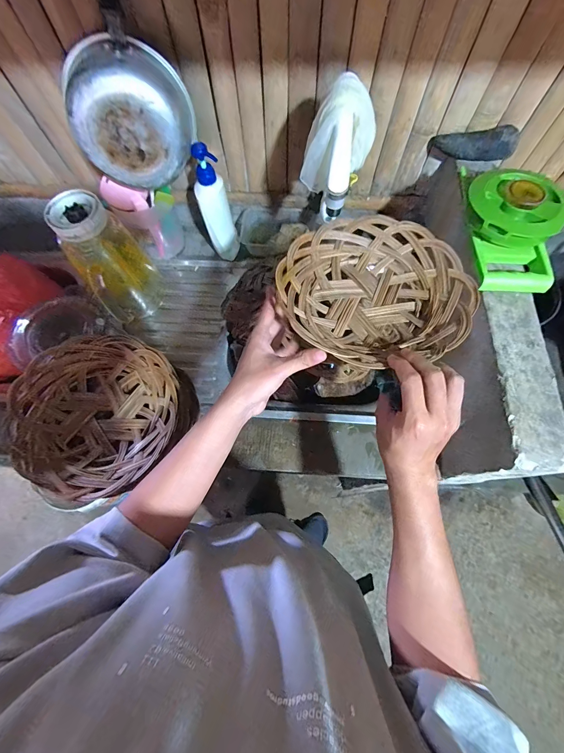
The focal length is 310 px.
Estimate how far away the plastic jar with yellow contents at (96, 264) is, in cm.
62.0
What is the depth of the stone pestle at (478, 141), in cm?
55.6
